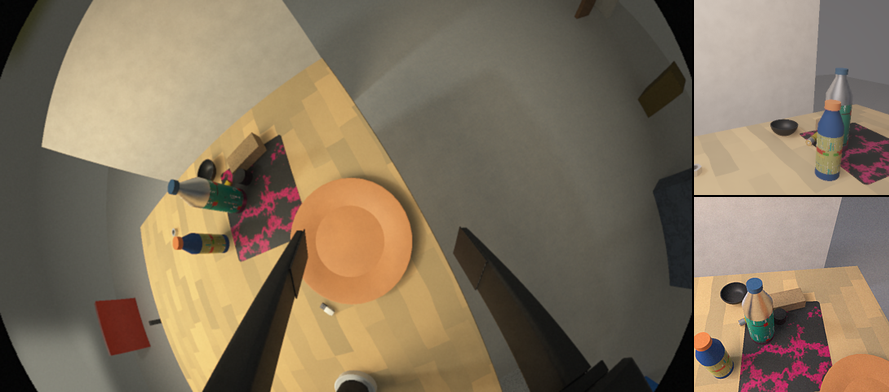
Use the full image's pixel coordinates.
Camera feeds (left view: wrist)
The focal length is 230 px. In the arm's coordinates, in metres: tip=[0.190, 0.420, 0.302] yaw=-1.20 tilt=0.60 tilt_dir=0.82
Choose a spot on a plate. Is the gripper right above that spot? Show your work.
Plate: at (353, 240)
Going straight down, the gripper lands at: (408, 235)
Error right in the image ≈ -0.103 m
Error up in the image ≈ -0.008 m
Image right, in the arm's axes = (cos(yaw), sin(yaw)) = (cos(-1.20), sin(-1.20)) = (0.362, -0.932)
Image up, in the arm's axes = (-sin(yaw), cos(yaw)) = (0.932, 0.362)
Move = error right × image right + error up × image up = -0.103 × (0.362, -0.932) + (-0.008) × (0.932, 0.362) = (-0.045, 0.093) m
Goal = tip + move = (0.190, 0.420) + (-0.045, 0.093) = (0.145, 0.513) m
Length of the move = √((-0.045)² + 0.093²) = 0.103 m
Lined up (within 0.02 m)? 0.103 ≥ 0.02, so no
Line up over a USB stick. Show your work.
USB stick: at (327, 308)
Going straight down, the gripper lands at: (408, 235)
Error right in the image ≈ -0.155 m
Error up in the image ≈ -0.150 m
Image right, in the arm's axes = (cos(yaw), sin(yaw)) = (cos(-1.20), sin(-1.20)) = (0.362, -0.932)
Image up, in the arm's axes = (-sin(yaw), cos(yaw)) = (0.932, 0.362)
Move = error right × image right + error up × image up = -0.155 × (0.362, -0.932) + (-0.150) × (0.932, 0.362) = (-0.196, 0.090) m
Goal = tip + move = (0.190, 0.420) + (-0.196, 0.090) = (-0.006, 0.510) m
Length of the move = √((-0.196)² + 0.090²) = 0.216 m
Lined up before the move (within 0.02 m)? 0.216 ≥ 0.02, so no
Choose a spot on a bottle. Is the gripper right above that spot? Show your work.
Bottle: at (209, 194)
Going straight down, the gripper lands at: (408, 235)
Error right in the image ≈ -0.379 m
Error up in the image ≈ 0.074 m
Image right, in the arm's axes = (cos(yaw), sin(yaw)) = (cos(-1.20), sin(-1.20)) = (0.362, -0.932)
Image up, in the arm's axes = (-sin(yaw), cos(yaw)) = (0.932, 0.362)
Move = error right × image right + error up × image up = -0.379 × (0.362, -0.932) + 0.074 × (0.932, 0.362) = (-0.068, 0.380) m
Goal = tip + move = (0.190, 0.420) + (-0.068, 0.380) = (0.122, 0.800) m
Length of the move = √((-0.068)² + 0.380²) = 0.386 m
Lined up (within 0.02 m)? 0.386 ≥ 0.02, so no
